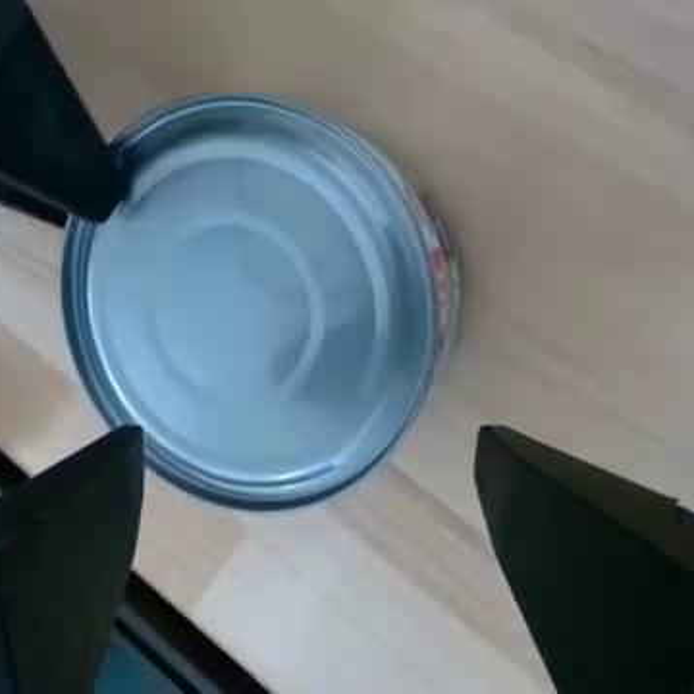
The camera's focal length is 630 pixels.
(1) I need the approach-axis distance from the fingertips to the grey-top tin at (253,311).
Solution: Roughly 1.1 inches
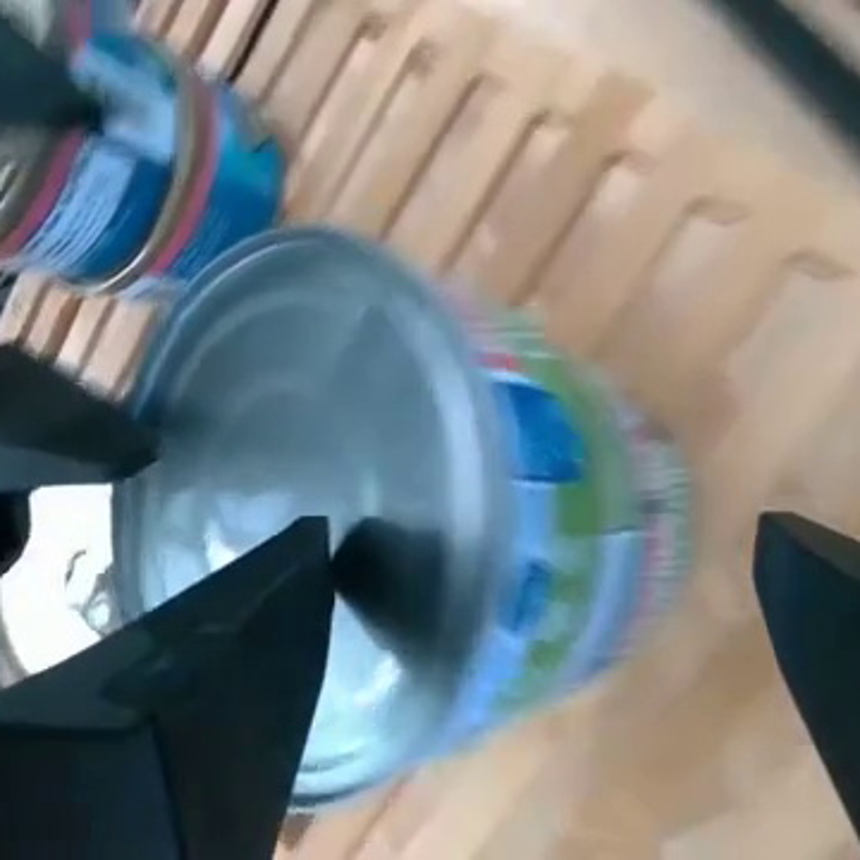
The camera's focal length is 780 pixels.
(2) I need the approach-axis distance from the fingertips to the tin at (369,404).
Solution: Roughly 0.5 inches
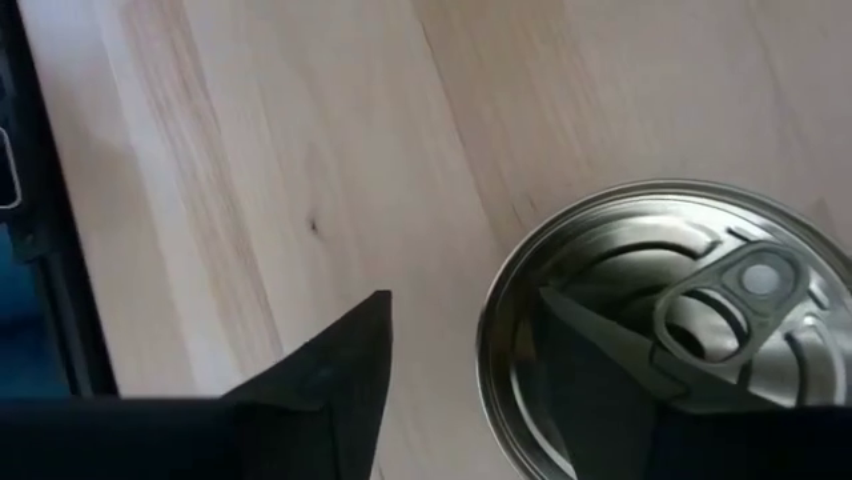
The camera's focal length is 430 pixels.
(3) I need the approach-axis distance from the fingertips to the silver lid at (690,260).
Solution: Roughly 0.3 inches
